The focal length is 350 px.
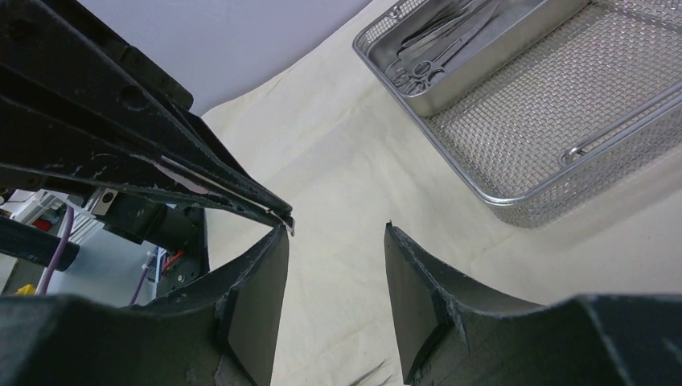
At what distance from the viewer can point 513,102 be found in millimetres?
362

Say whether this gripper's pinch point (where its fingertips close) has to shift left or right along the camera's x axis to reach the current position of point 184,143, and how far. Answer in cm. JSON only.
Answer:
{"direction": "left", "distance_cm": 6.0}

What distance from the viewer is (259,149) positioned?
1.972ft

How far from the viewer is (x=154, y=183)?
0.134 m

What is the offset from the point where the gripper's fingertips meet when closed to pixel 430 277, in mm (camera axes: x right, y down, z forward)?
(25, 5, -61)

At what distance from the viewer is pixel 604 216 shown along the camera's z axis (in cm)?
26.3

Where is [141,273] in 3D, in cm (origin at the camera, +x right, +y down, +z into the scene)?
(-34.6, 13.8, 60.5)

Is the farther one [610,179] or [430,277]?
[610,179]

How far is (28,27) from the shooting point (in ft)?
0.326

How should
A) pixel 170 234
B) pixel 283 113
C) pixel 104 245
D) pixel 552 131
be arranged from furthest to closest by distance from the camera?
1. pixel 104 245
2. pixel 283 113
3. pixel 170 234
4. pixel 552 131

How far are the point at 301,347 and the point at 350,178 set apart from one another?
204 millimetres

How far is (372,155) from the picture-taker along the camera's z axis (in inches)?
17.25

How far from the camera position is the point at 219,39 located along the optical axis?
0.680 m

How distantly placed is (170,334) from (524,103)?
39.1 centimetres

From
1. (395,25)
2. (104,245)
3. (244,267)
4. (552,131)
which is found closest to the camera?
(244,267)

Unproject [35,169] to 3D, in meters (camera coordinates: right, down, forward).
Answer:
(-0.098, -0.008, 0.112)

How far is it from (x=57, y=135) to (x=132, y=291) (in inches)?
22.79

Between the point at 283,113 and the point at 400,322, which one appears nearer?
the point at 400,322

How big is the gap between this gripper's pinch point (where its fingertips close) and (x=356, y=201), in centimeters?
26.4

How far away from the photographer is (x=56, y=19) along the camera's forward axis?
0.340 ft

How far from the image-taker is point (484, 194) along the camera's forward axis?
257 mm

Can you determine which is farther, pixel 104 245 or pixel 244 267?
pixel 104 245

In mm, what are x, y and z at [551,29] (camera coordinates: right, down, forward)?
(232, -180, 376)

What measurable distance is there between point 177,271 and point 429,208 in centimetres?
39.7

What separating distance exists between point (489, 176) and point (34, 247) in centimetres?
85.0

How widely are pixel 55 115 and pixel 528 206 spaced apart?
0.270m

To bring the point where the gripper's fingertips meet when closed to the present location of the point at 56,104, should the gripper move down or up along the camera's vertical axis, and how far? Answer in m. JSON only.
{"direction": "up", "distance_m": 0.046}
